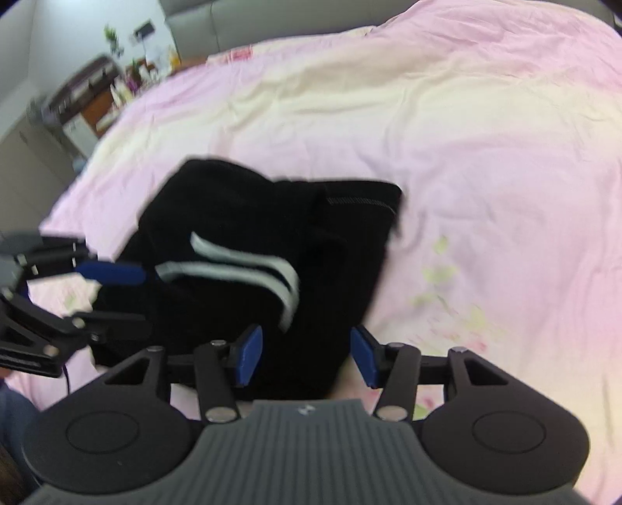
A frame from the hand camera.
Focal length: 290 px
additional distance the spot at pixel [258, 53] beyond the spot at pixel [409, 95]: 14.7 in
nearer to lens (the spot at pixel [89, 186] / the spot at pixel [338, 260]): the spot at pixel [338, 260]
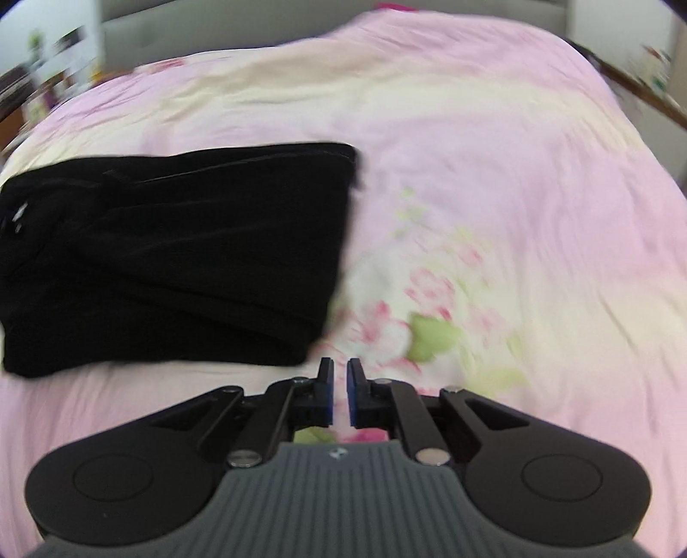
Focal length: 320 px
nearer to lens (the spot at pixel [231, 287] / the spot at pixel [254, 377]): the spot at pixel [254, 377]
